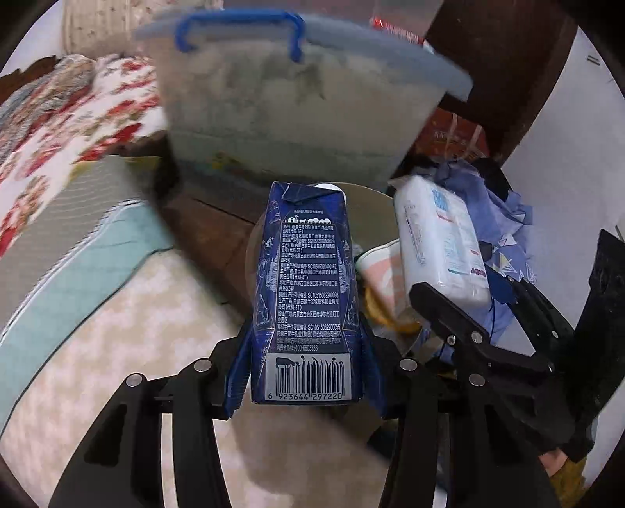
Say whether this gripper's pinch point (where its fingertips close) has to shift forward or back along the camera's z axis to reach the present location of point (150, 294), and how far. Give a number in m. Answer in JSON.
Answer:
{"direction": "forward", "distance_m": 0.025}

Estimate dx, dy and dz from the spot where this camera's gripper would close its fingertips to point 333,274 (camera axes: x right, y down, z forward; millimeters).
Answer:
(12, -29, -23)

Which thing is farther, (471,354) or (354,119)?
(354,119)

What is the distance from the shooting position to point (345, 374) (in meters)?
0.088

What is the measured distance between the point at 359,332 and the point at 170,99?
402 mm

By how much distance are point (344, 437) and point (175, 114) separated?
0.454 metres

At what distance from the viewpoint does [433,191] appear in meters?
0.154

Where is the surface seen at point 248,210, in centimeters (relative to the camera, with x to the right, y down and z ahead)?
(-10.5, -9.4, 42.6)

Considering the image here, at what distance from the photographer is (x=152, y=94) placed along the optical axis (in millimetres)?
479

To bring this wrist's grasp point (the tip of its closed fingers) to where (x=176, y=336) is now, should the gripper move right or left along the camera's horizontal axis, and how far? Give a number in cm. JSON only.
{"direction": "left", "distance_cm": 9.0}

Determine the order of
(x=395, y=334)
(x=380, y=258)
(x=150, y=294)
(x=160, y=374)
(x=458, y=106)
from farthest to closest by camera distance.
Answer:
(x=458, y=106) → (x=380, y=258) → (x=395, y=334) → (x=150, y=294) → (x=160, y=374)

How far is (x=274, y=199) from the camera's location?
128mm

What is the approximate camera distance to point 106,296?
5.78 inches

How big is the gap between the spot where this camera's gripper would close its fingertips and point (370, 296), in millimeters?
137

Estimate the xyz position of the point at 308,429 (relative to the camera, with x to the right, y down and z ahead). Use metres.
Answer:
(0.001, 0.106, 0.125)

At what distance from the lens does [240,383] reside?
0.267ft

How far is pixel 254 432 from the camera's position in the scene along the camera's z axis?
0.120m

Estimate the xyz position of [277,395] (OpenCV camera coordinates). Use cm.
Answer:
(-1.1, 5.2, 8.3)

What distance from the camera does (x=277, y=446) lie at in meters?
0.117

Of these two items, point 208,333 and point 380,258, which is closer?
point 208,333

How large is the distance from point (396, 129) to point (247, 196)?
0.860ft

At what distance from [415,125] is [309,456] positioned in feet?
1.056

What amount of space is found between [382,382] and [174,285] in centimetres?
15.6

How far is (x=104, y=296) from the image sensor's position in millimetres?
146

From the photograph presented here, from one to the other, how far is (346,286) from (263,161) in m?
0.273

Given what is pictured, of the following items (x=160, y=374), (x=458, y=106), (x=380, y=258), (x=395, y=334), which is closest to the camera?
(x=160, y=374)
